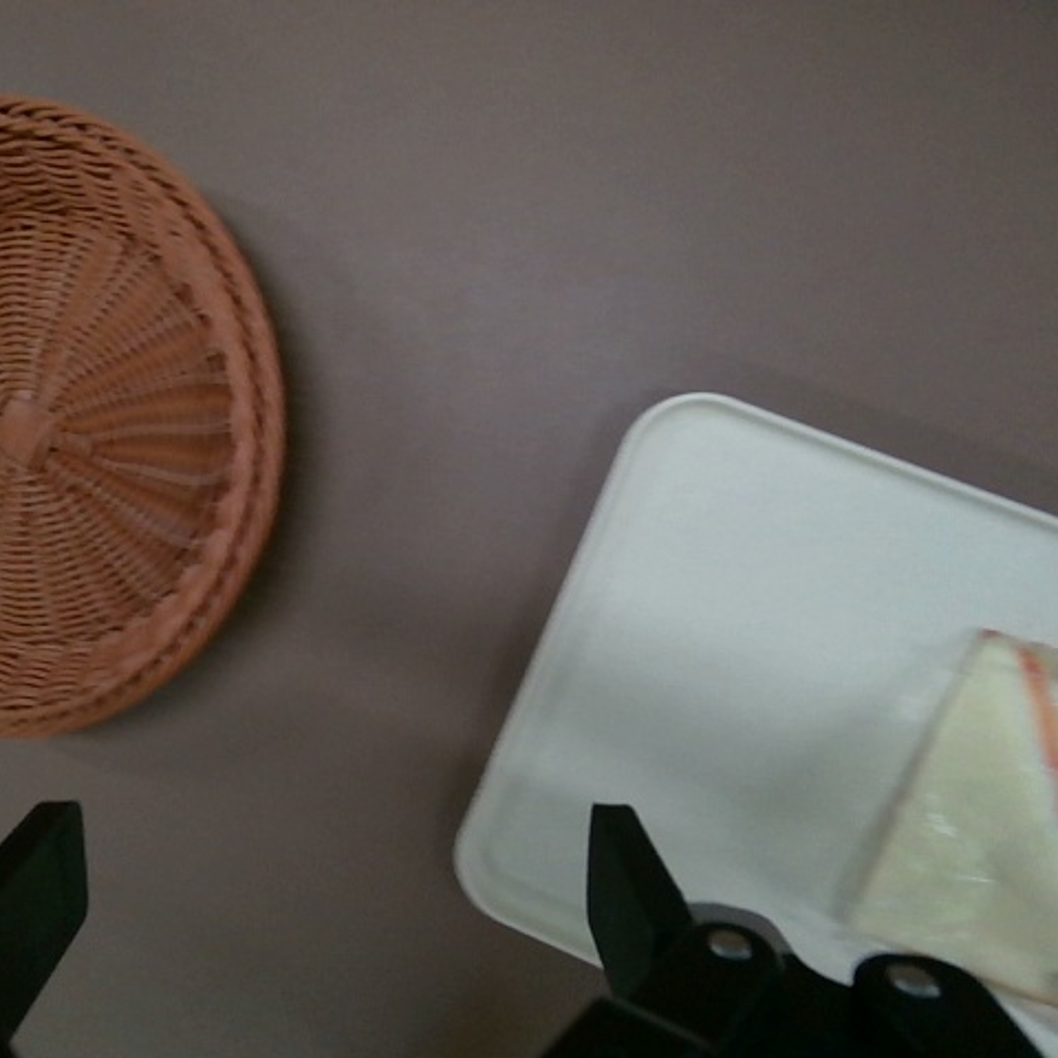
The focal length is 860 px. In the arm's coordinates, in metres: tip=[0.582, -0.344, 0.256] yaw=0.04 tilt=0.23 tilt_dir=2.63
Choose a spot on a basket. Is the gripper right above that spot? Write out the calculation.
Basket: pixel (1, 391)
Going straight down, the gripper lands at: (479, 625)
Offset right in the image ≈ -0.241 m
Offset up in the image ≈ 0.117 m
Image right, in the arm's axes = (cos(yaw), sin(yaw)) = (cos(0.04), sin(0.04)) = (0.999, 0.040)
Image up, in the arm's axes = (-sin(yaw), cos(yaw)) = (-0.040, 0.999)
Move = offset right · image right + offset up · image up = -0.241 · (0.999, 0.040) + 0.117 · (-0.040, 0.999) = (-0.245, 0.107) m
Goal = tip + move = (0.582, -0.344) + (-0.245, 0.107) = (0.337, -0.237) m
Distance to move = √((-0.245)² + 0.107²) = 0.267 m
Lined up (within 0.02 m)? 0.267 ≥ 0.02, so no
